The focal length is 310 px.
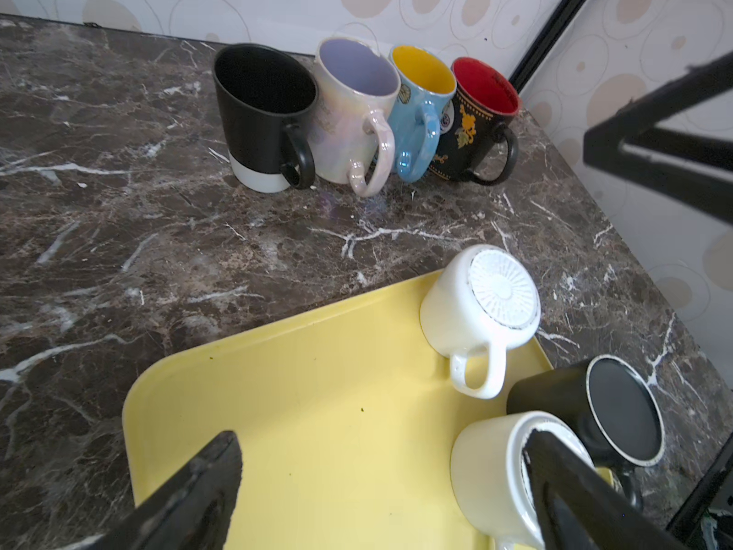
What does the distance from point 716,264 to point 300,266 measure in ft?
2.245

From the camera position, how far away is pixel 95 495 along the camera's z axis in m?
0.205

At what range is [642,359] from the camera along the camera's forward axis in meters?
0.412

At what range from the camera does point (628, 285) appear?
0.479m

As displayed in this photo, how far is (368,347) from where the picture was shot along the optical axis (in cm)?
29.9

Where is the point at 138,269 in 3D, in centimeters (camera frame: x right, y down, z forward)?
(-19.2, -0.4, 27.4)

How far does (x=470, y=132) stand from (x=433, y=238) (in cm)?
13.5

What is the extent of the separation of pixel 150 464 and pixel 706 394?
26.59 inches

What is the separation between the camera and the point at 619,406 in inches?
9.26

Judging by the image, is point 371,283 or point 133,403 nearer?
point 133,403

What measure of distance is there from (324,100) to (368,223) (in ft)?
0.427

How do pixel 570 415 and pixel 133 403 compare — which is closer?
pixel 133 403

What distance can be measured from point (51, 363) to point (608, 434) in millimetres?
406

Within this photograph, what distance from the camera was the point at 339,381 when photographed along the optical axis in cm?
27.7

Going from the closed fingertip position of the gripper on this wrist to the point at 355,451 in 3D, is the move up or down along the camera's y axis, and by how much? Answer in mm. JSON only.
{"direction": "down", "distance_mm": 86}

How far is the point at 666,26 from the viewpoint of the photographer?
494 millimetres

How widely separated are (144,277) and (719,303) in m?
0.824

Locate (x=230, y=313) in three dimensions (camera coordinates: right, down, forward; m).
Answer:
(-0.119, 0.032, 0.279)

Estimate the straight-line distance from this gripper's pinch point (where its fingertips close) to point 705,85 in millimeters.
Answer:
156

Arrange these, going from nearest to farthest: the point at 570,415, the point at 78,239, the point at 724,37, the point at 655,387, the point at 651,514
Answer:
1. the point at 570,415
2. the point at 78,239
3. the point at 651,514
4. the point at 655,387
5. the point at 724,37

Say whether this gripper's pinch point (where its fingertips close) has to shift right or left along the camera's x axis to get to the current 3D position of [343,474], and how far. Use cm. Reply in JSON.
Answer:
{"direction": "left", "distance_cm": 2.3}

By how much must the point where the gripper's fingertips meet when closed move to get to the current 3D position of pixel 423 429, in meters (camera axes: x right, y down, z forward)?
(0.048, 0.082, 0.186)

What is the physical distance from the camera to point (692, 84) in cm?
10.0

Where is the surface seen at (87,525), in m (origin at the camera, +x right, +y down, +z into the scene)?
(-0.169, 0.143, 0.199)

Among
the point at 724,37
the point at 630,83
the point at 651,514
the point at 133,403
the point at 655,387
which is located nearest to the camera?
the point at 133,403

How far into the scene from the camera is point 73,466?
0.686 feet

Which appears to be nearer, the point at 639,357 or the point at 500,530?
the point at 500,530
